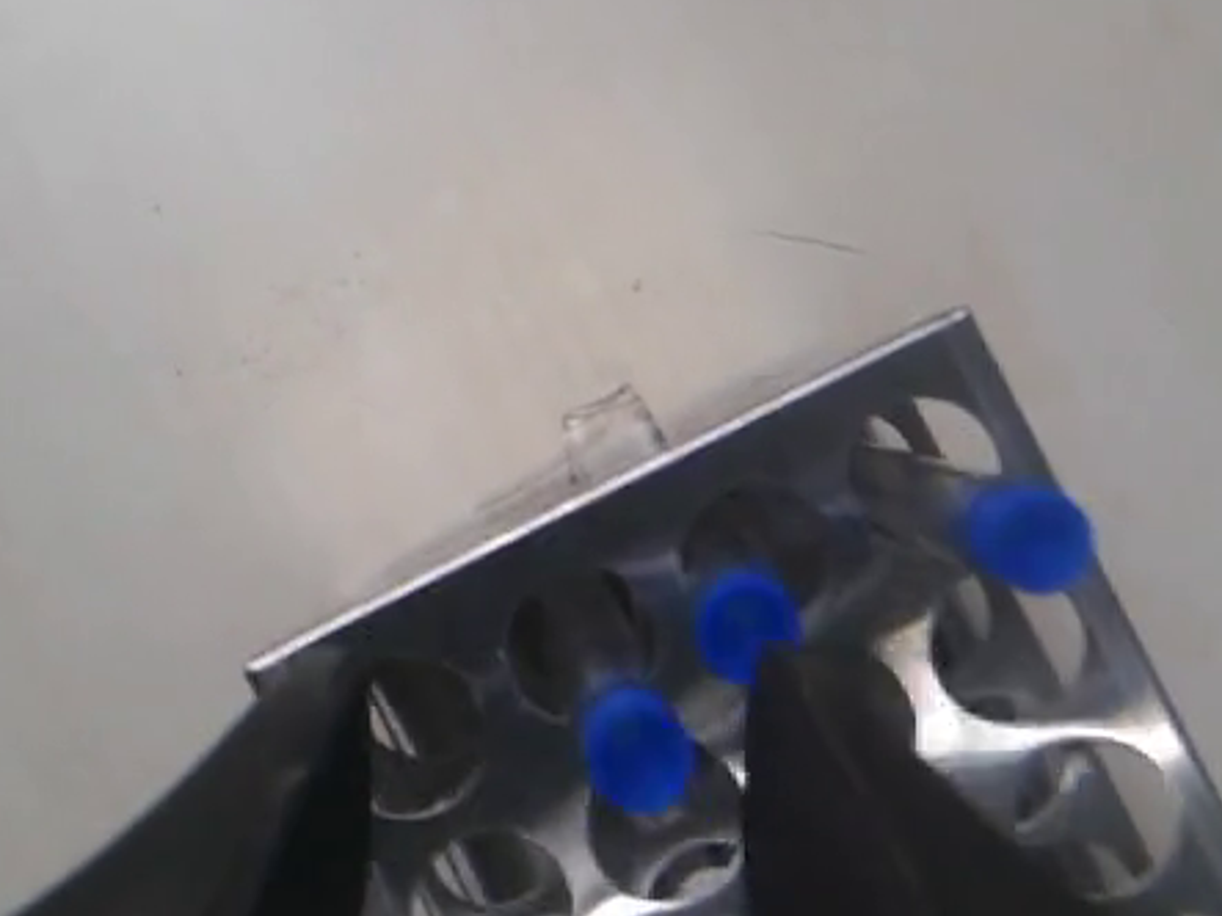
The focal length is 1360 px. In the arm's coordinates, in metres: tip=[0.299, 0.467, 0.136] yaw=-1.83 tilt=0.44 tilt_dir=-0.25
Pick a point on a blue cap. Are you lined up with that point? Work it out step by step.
Blue cap: pixel (748, 613)
Going straight down, the gripper lands at: (559, 662)
Error right in the picture ≈ 0.021 m
Error up in the picture ≈ 0.009 m
Picture right, in the arm's axes = (cos(yaw), sin(yaw)) = (cos(-1.83), sin(-1.83)) = (-0.256, -0.967)
Picture up, in the arm's axes = (-sin(yaw), cos(yaw)) = (0.967, -0.256)
Move = error right * picture right + error up * picture up = 0.021 * (-0.256, -0.967) + 0.009 * (0.967, -0.256) = (0.003, -0.023) m
New position = tip + move = (0.299, 0.467) + (0.003, -0.023) = (0.302, 0.444) m
Distance to move = sqrt(0.003^2 + (-0.023)^2) = 0.023 m
Lined up (within 0.02 m)? 0.023 >= 0.02, so no
